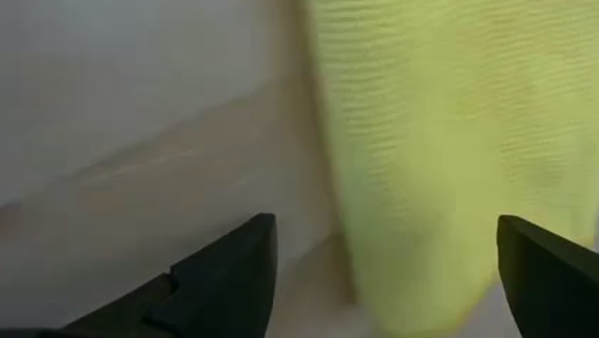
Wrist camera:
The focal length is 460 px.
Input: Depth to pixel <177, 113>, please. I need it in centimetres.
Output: I'd say 8.5 centimetres.
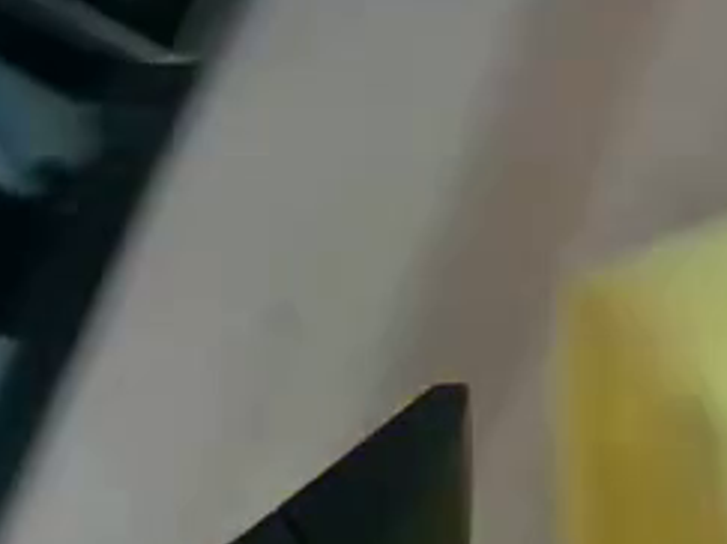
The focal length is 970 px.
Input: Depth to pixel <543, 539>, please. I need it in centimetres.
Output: I'd say 18.0 centimetres.
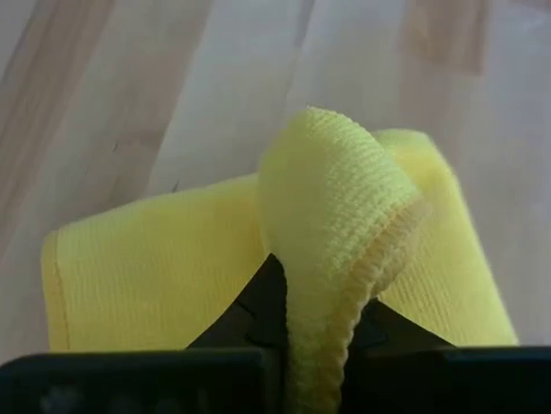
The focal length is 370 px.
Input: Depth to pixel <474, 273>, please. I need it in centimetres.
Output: I'd say 14.4 centimetres.
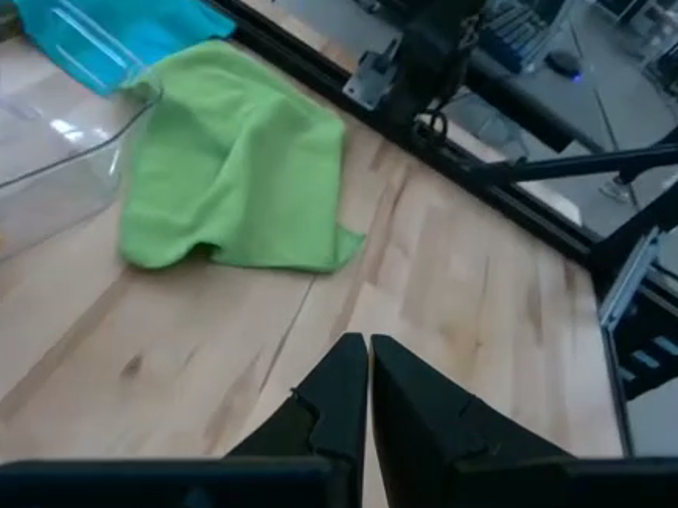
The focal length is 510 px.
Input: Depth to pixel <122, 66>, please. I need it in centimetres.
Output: I'd say 50.5 centimetres.
